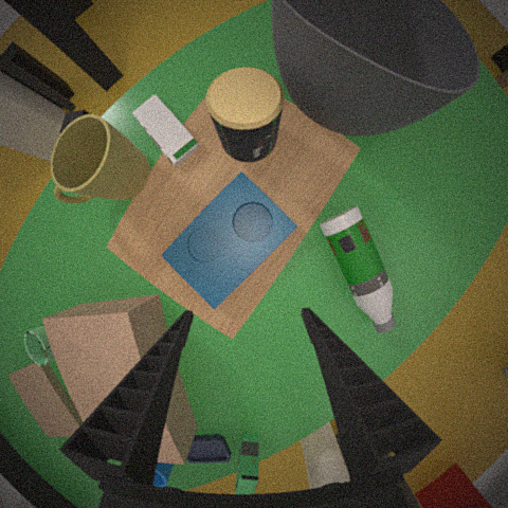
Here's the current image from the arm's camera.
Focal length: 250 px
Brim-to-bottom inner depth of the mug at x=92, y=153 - 108 mm
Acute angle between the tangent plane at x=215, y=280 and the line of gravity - 90 degrees
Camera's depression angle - 86 degrees
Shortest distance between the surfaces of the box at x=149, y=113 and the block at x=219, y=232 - 69 mm
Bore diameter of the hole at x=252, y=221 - 48 mm
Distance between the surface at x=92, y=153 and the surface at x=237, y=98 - 211 mm
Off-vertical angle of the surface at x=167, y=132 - 90 degrees
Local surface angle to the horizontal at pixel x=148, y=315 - 90 degrees
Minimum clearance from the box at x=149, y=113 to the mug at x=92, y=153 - 22 mm
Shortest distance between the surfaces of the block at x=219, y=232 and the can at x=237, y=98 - 17 mm
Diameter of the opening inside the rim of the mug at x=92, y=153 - 80 mm
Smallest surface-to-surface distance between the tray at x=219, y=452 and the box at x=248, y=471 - 15 mm
